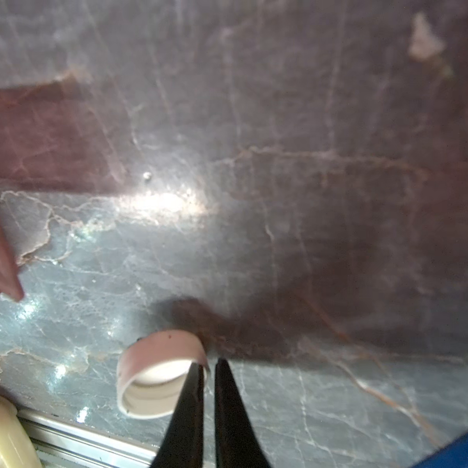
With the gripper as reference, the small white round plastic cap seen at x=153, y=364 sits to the left.
